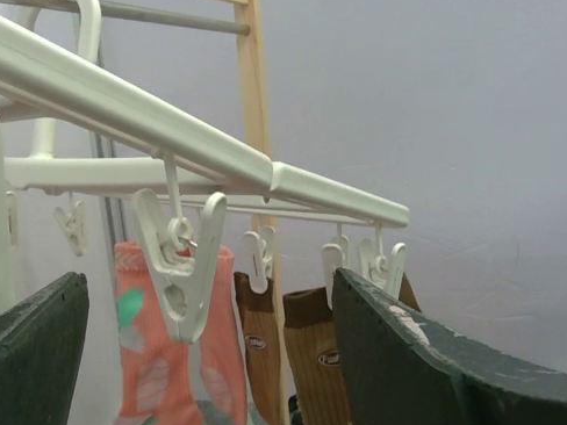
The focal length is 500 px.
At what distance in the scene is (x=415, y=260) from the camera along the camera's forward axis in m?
0.79

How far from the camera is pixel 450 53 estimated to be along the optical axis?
723 mm

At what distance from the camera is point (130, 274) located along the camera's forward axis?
47.4cm

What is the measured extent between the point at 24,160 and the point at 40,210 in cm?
40.2

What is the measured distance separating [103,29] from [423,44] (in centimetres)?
47.2

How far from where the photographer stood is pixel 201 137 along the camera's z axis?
15.6 cm

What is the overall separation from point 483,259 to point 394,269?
0.54 m

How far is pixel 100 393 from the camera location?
0.75 metres

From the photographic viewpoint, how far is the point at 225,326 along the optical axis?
45.8cm

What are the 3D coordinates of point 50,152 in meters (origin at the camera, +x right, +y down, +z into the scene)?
(-0.136, -0.035, 0.278)

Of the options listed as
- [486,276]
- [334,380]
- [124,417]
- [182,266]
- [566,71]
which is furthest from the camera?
[486,276]

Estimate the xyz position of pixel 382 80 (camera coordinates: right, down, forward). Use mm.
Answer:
(137, -187, 738)

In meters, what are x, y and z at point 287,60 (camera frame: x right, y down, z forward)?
(0.003, -0.222, 0.744)

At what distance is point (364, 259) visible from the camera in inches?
12.28

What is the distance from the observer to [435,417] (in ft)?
0.27

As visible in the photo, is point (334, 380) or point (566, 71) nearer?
point (334, 380)

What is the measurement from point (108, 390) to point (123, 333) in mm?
359

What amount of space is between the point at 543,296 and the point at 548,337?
2.59 inches

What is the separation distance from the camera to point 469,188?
761mm

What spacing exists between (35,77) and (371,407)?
0.347 feet

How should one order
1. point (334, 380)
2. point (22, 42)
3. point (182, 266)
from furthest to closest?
point (334, 380) > point (182, 266) > point (22, 42)

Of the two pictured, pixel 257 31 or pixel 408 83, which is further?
pixel 408 83

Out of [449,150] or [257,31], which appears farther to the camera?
[449,150]
